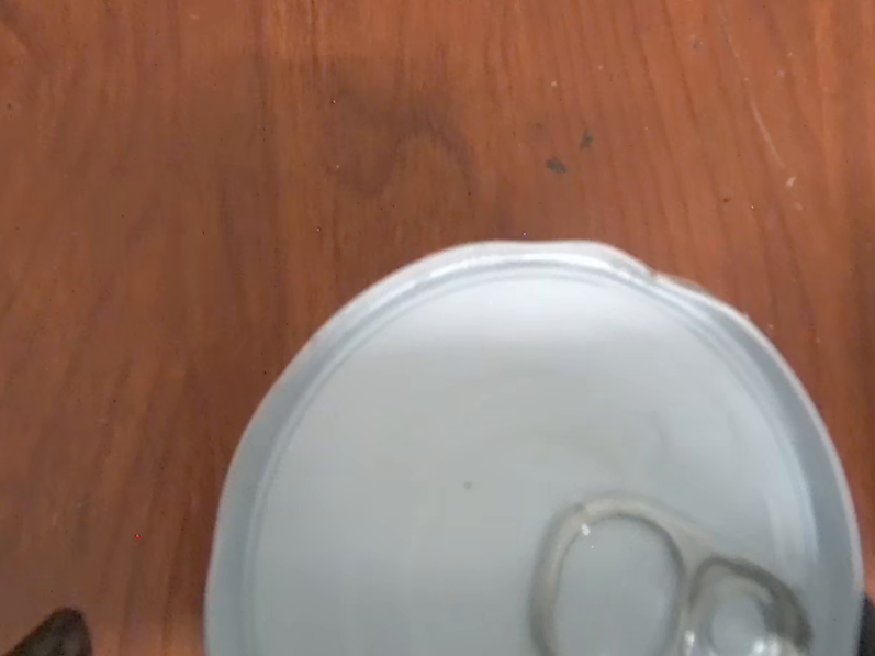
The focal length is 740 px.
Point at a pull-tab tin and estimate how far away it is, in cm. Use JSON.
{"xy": [733, 655], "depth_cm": 8.7}
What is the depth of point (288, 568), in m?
0.083
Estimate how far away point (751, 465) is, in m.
0.088
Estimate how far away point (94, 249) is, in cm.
14.4
